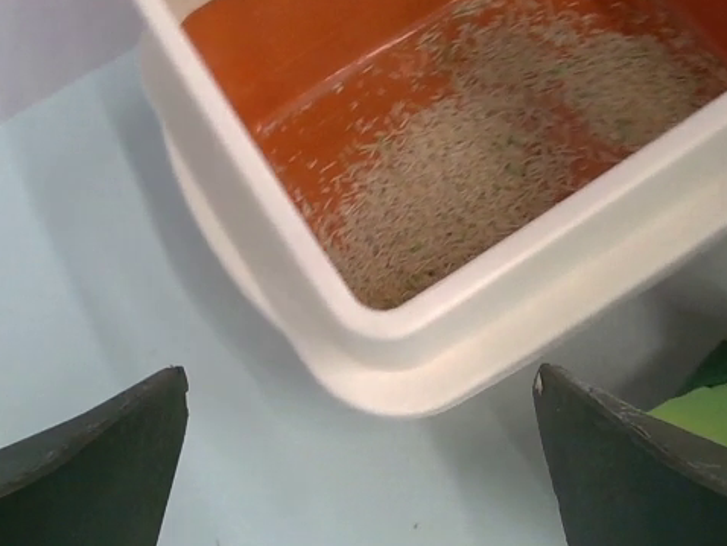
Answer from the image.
The extra depth of the spot at 726,339 over the spot at 304,254 is 8.3 centimeters.
The picture puts the litter near 484,163 at a depth of 41.6 centimeters.
The estimated depth of the spot at 67,206 from the camera is 45.1 centimeters.
By my estimate, the spot at 495,362 is 27.3 centimeters from the camera.
